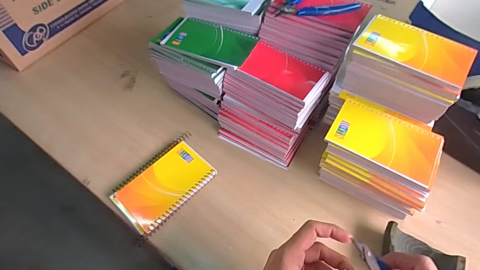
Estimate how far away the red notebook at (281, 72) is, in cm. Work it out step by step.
Endpoints: (249, 55), (314, 86)
Actual size ≈ 10.4 cm
Apparent size = √((314 − 249)² + (86 − 55)²) = 72 px
Focal length ≈ 280 px
Depth = focal length × actual size ÷ apparent size = 280 × 10.4 ÷ 72 = 40.4 cm
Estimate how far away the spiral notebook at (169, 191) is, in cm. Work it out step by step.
Endpoints: (126, 217), (201, 156)
Actual size ≈ 14.6 cm
Apparent size = √((201 − 126)² + (217 − 156)²) = 97 px
Depth = focal length × actual size ÷ apparent size = 280 × 14.6 ÷ 97 = 42.1 cm
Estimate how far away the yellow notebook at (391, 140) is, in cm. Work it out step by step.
Endpoints: (332, 123), (438, 166)
Actual size ≈ 14.8 cm
Apparent size = √((438 − 332)² + (166 − 123)²) = 114 px
Depth = focal length × actual size ÷ apparent size = 280 × 14.8 ÷ 114 = 36.4 cm
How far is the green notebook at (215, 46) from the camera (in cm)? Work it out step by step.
Endpoints: (171, 31), (249, 54)
Actual size ≈ 12.6 cm
Apparent size = √((249 − 171)² + (54 − 31)²) = 81 px
Depth = focal length × actual size ÷ apparent size = 280 × 12.6 ÷ 81 = 43.6 cm
